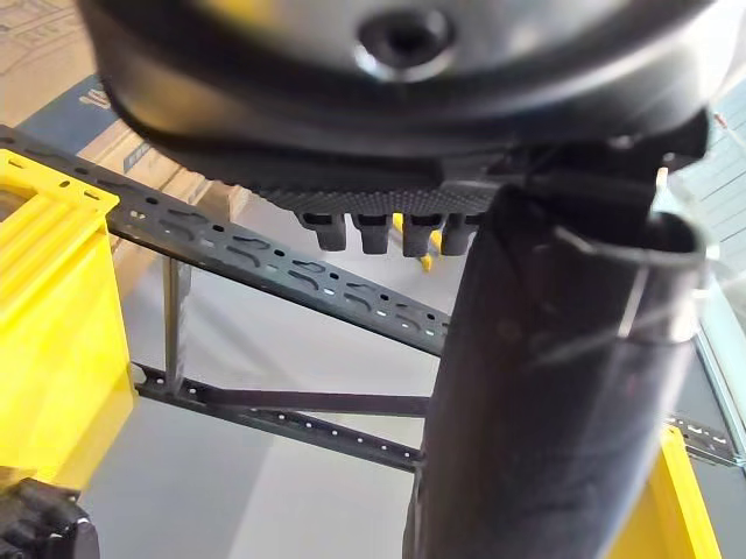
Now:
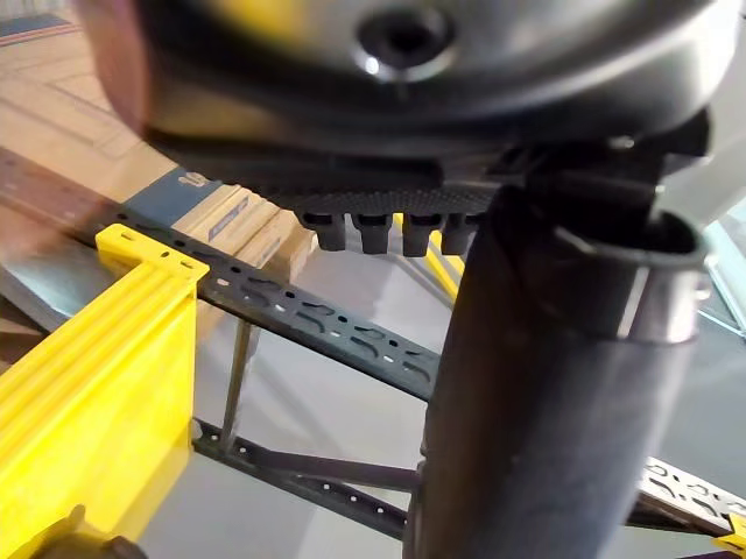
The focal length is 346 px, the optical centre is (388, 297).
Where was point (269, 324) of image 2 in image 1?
[199, 260]
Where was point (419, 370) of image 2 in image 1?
[360, 301]
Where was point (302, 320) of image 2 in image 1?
[234, 255]
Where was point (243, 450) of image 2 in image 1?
[192, 390]
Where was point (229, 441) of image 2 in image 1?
[176, 384]
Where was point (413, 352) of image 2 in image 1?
[354, 284]
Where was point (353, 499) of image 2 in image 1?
[309, 425]
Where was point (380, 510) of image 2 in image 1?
[335, 432]
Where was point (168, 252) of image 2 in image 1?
[68, 181]
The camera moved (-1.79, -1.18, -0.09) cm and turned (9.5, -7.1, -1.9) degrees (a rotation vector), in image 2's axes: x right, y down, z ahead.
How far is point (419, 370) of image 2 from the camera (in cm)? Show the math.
Match in image 1: (360, 301)
Lens distortion: small
With the camera's turn undone = (360, 301) rotated by (-9.5, 7.1, 1.9) degrees = (402, 359)
Parallax in x = 402 - 419 = -17 px
Pixels from centre = 402 - 388 = 14 px
Depth = (focal length * move right - pixels from centre * move ahead) / parallax = (346 * (-1.79) - 14 * (-0.09)) / (-17) = (-619.34 - (-1.26)) / (-17) = -618.08 / (-17) = 36.4 cm
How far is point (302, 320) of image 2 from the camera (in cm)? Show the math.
Match in image 1: (234, 255)
Lens distortion: small
With the camera's turn undone = (234, 255) rotated by (-9.5, 7.1, 1.9) degrees = (284, 309)
Parallax in x = 284 - 302 = -18 px
Pixels from centre = 284 - 388 = -104 px
Depth = (focal length * move right - pixels from centre * move ahead) / parallax = (346 * (-1.79) - (-104) * (-0.09)) / (-18) = (-619.34 - 9.36) / (-18) = -628.7 / (-18) = 34.9 cm
